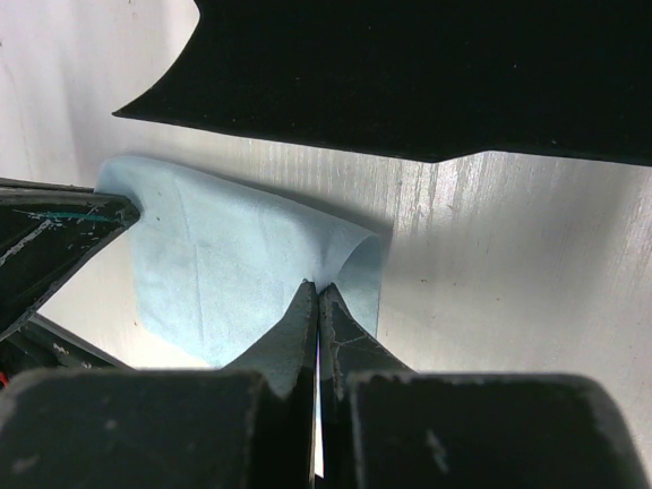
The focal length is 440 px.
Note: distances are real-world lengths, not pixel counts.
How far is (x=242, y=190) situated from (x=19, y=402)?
13.9cm

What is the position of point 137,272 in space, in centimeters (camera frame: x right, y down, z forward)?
(-9.7, 1.4, 22.5)

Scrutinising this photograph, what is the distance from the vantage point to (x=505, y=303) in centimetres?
13.0

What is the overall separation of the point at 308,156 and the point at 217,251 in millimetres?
62

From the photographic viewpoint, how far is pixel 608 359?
4.69 inches

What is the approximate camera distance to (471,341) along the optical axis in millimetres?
139

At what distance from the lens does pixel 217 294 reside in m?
0.196

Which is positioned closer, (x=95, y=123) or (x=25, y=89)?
(x=95, y=123)

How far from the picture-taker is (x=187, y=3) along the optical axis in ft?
0.532

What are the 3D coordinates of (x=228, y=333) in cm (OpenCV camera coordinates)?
(-4.4, 4.0, 20.0)

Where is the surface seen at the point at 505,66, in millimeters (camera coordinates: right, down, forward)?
(43, -42, 104)

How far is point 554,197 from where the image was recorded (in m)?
0.115

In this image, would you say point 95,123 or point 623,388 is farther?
point 95,123

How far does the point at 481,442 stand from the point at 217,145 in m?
0.161

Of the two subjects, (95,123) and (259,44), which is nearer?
(259,44)

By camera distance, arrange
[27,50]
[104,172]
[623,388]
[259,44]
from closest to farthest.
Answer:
[623,388] < [259,44] < [104,172] < [27,50]

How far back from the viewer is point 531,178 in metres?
0.117

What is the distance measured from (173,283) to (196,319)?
0.021 meters

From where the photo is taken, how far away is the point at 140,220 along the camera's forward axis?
0.682 feet

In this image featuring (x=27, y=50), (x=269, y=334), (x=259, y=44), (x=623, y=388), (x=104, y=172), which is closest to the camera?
(x=269, y=334)

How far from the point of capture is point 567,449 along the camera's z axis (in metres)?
0.031

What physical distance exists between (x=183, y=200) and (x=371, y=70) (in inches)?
4.06
